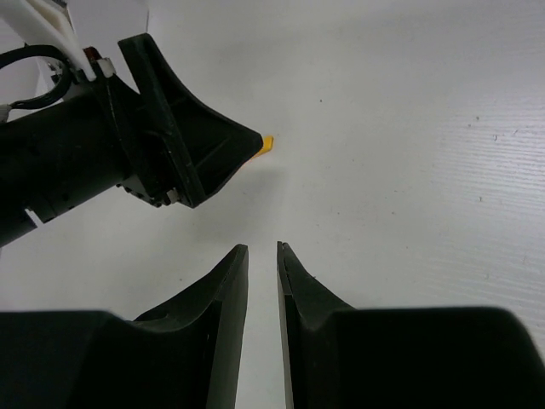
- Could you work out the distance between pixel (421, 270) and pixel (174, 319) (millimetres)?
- ~221 mm.
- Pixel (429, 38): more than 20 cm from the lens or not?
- Yes.
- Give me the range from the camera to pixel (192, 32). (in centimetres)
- ~41.0 cm.
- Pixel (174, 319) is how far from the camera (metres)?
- ~0.070 m.
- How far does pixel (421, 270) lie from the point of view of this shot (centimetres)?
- ~24.7 cm.
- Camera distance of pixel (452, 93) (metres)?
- ~0.250 m.
